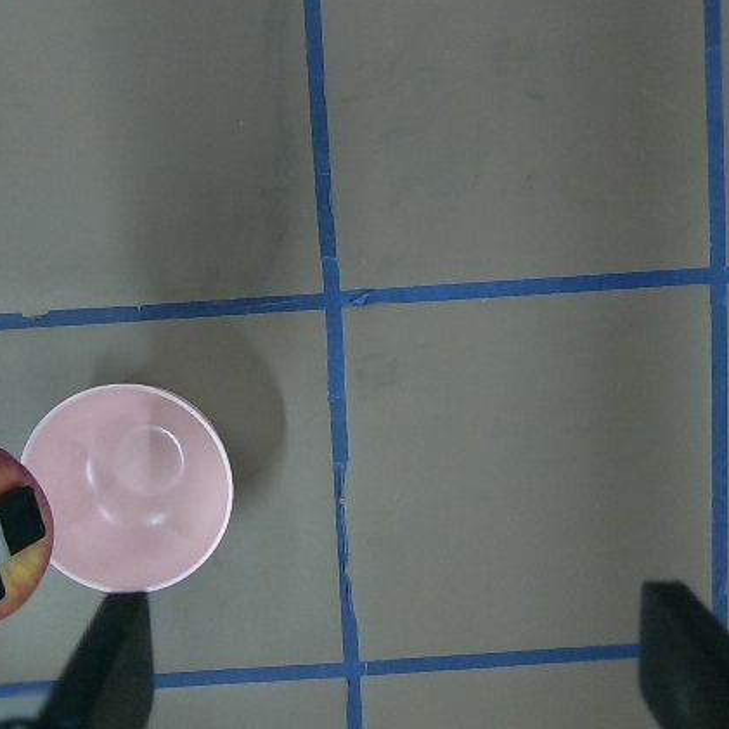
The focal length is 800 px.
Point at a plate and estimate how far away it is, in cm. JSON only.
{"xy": [129, 464], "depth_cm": 50.0}
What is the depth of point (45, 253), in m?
0.487
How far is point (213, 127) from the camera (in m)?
0.479
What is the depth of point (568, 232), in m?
0.488
